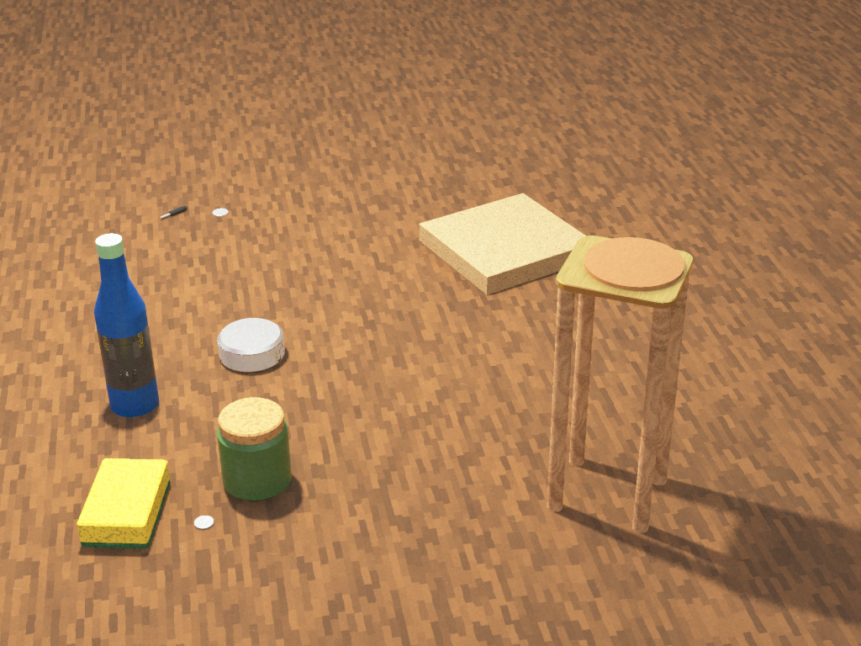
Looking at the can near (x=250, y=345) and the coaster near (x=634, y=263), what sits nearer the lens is the coaster.
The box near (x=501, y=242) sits 1.92 m from the camera.
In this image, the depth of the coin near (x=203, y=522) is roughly 1.46 m.
